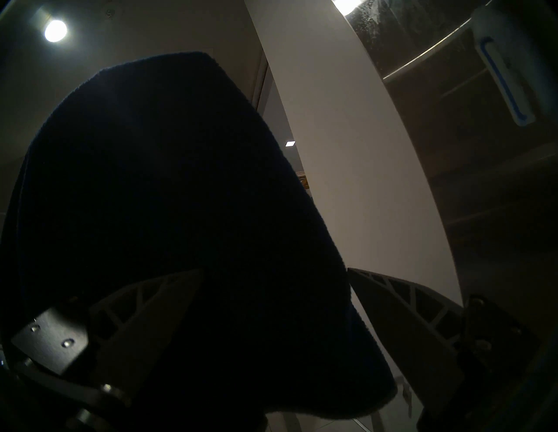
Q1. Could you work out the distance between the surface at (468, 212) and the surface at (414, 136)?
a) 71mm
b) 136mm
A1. a

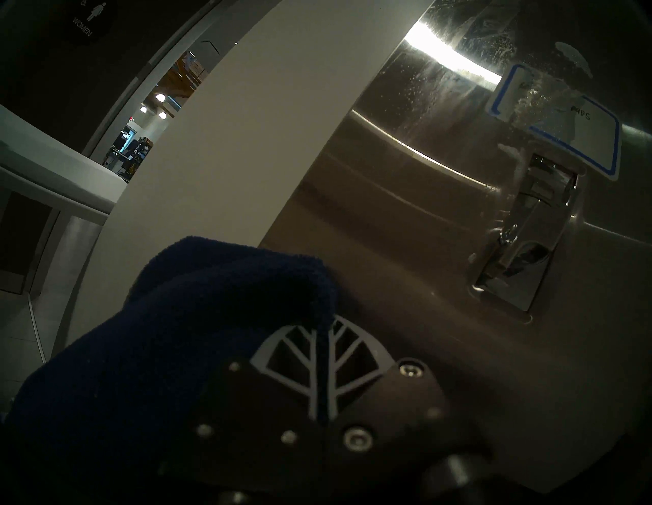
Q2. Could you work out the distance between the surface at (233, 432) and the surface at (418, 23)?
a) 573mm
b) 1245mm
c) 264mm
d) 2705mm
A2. c

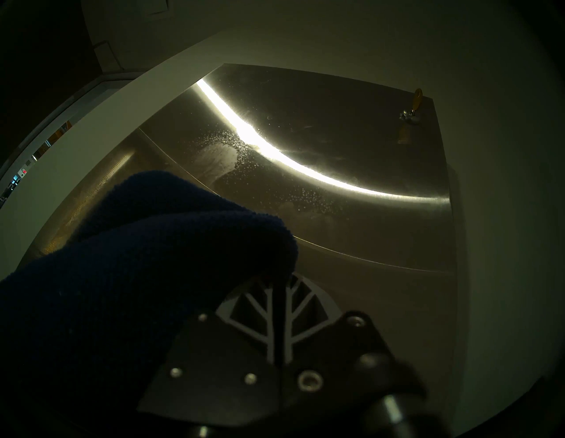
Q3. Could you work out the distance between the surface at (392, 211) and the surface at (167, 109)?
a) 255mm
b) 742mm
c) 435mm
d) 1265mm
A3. a

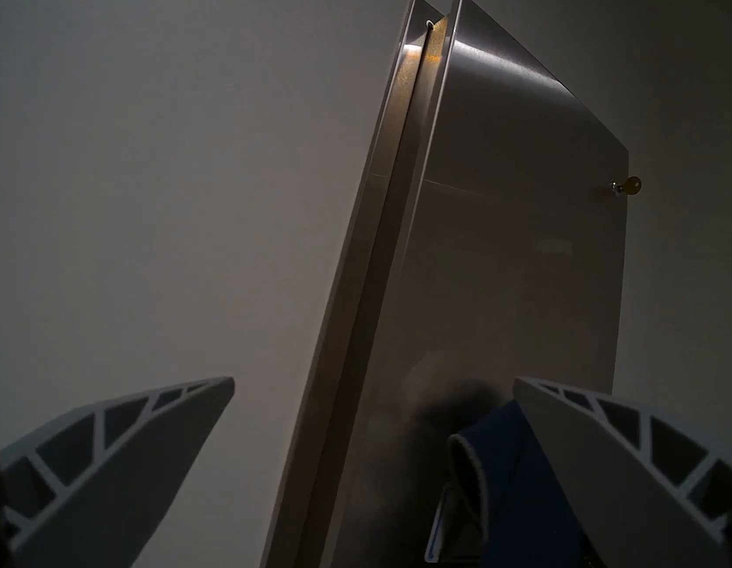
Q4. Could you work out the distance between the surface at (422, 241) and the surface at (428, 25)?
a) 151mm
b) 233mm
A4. b

